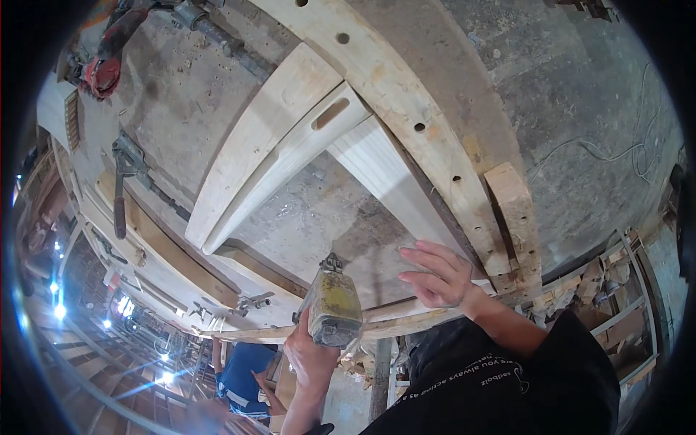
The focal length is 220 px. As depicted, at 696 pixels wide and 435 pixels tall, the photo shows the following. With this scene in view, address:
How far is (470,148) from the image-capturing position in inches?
8.32

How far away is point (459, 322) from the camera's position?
449 mm

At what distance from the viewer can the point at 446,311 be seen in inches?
17.89

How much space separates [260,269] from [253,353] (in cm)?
114.1

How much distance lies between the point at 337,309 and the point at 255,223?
8.19 inches

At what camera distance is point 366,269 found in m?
0.417

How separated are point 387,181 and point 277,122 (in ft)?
0.416

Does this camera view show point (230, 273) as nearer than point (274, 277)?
No

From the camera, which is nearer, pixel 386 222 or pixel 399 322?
pixel 386 222

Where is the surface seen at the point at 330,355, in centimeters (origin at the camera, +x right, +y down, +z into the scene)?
(-3.5, 18.6, 28.7)

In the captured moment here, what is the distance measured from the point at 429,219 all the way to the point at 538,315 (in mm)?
2499

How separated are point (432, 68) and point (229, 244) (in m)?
0.455

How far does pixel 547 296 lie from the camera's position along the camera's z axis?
1.510 metres

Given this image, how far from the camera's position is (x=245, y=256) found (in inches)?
16.83

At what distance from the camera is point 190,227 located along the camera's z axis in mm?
305

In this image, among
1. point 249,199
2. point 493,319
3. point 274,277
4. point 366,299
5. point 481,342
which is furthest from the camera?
point 366,299

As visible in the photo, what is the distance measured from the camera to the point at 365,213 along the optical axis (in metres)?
0.307

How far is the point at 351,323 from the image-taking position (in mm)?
242

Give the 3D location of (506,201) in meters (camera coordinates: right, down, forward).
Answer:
(0.158, -0.028, 0.191)

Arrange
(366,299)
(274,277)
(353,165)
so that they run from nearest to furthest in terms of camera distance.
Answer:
(353,165) → (274,277) → (366,299)

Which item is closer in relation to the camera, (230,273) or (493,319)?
(493,319)

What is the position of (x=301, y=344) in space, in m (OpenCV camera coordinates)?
(-0.073, 0.160, 0.271)

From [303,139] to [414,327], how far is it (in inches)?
20.41
